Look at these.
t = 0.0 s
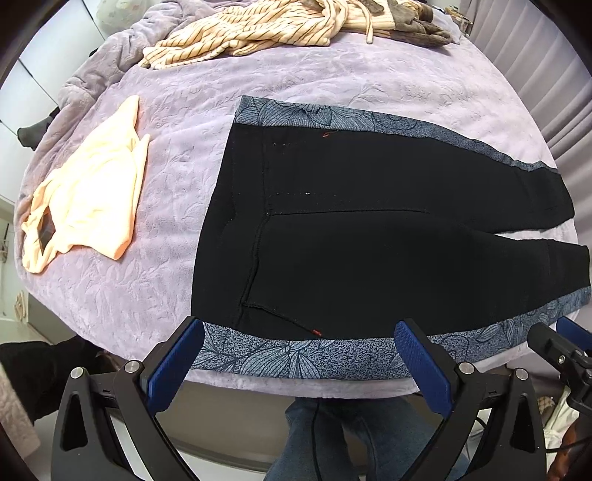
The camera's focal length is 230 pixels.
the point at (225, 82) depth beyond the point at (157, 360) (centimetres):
24.9
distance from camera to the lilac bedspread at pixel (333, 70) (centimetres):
31.5
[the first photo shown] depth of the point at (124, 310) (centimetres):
21.8
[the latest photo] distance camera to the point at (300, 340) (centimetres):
19.0
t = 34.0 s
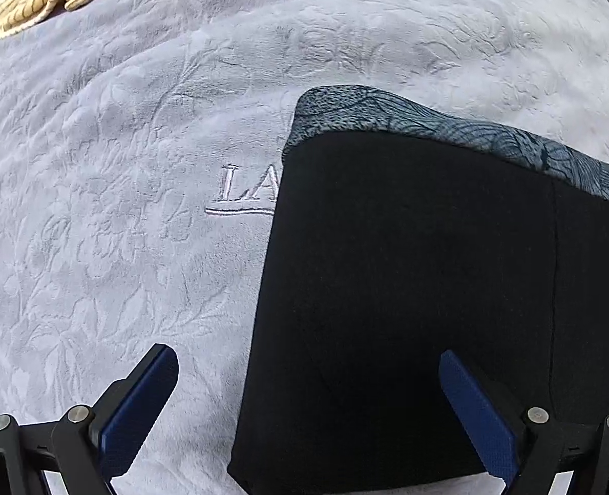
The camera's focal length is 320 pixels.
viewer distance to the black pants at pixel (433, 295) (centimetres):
12.1
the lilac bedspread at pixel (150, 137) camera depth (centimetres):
19.2
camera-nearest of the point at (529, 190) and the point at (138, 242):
point at (529, 190)
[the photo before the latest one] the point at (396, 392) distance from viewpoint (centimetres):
18.8
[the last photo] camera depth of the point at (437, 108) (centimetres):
17.9
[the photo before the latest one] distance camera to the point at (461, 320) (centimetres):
18.6
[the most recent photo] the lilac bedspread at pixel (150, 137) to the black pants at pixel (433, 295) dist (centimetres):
20.0
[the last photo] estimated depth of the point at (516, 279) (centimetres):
12.3
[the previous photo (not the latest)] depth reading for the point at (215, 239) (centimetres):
22.1
